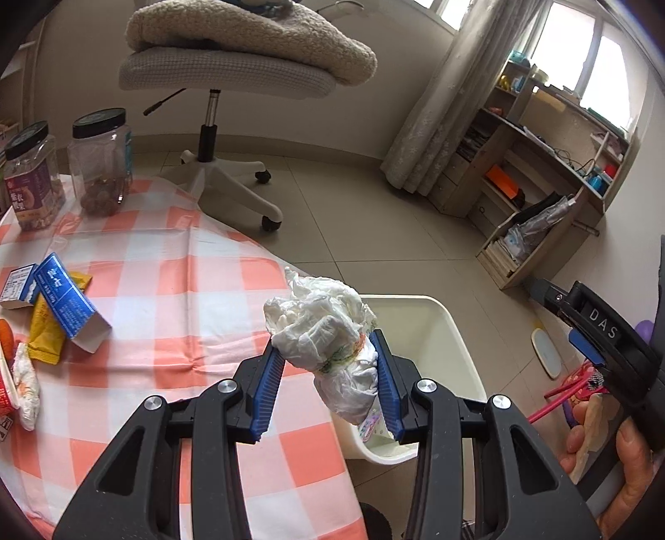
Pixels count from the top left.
the point at (x=291, y=312) vs the point at (x=515, y=319) farther:
The point at (x=515, y=319).
sensor-to-point at (x=257, y=472) distance:
17.2cm.
the point at (x=387, y=258) distance to camera:
91.6cm.
range to the point at (x=330, y=452):
20.6cm.
3D dist the point at (x=264, y=126) to the point at (x=462, y=362):
125.6cm.
Euclidean the point at (x=515, y=319)–the point at (x=330, y=452):
117.2cm.
depth of the point at (x=462, y=362):
34.4cm.
camera range to the point at (x=264, y=126):
108.6cm.
